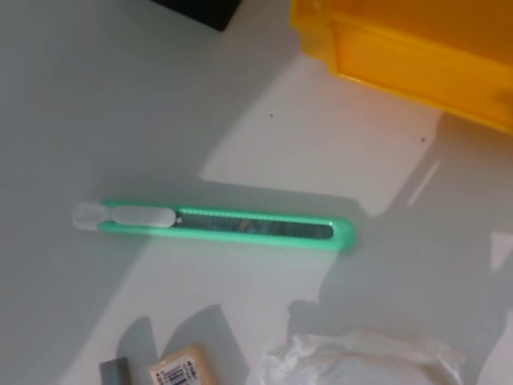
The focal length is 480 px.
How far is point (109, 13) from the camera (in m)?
0.26
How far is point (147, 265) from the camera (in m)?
0.23
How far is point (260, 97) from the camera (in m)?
0.24
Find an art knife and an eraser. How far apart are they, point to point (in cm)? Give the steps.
Art knife: pixel (216, 225), depth ≈ 22.0 cm
Eraser: pixel (180, 370), depth ≈ 20.4 cm
Difference in the image plane ≈ 6.1 cm
Depth difference = 22.0 - 20.4 = 1.6 cm
Straight-line distance = sqrt(difference in the image plane^2 + depth difference^2) = sqrt(6.1^2 + 1.6^2) = 6.3 cm
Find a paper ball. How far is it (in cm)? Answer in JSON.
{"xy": [360, 361], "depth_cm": 20.2}
